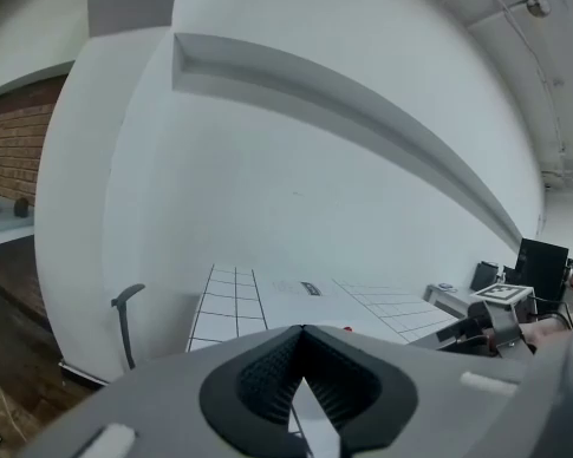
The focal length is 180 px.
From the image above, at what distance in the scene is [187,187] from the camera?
23.16 inches

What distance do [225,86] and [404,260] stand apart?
1.08 meters

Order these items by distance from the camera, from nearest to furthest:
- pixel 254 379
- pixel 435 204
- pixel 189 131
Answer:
1. pixel 254 379
2. pixel 189 131
3. pixel 435 204

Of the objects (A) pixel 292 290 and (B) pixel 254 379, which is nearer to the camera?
(B) pixel 254 379

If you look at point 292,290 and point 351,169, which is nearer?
point 292,290

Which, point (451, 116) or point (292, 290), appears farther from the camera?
point (451, 116)

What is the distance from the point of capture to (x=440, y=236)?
0.80m

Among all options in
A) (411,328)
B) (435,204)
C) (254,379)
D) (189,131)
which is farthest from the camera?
(435,204)

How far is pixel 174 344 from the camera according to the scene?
0.63 metres

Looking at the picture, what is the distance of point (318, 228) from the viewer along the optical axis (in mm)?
680

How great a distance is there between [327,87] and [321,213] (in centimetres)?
49.5

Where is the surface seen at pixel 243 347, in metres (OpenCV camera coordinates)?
(-0.022, 0.057, 0.075)

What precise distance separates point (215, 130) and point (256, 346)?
693 mm

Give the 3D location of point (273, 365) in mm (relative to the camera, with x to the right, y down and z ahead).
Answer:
(-8, 65, 72)

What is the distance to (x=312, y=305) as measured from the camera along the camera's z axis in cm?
40.4

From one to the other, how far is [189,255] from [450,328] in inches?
28.31

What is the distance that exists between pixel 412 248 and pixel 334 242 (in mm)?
449

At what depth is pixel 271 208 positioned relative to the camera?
2.120 feet

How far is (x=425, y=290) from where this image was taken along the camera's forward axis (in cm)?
82.1

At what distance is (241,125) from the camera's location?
0.60 metres

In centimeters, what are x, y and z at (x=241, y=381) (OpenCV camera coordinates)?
(-1.8, 5.7, 5.3)

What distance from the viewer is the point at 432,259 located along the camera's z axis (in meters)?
0.80

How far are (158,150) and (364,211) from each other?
0.82 meters
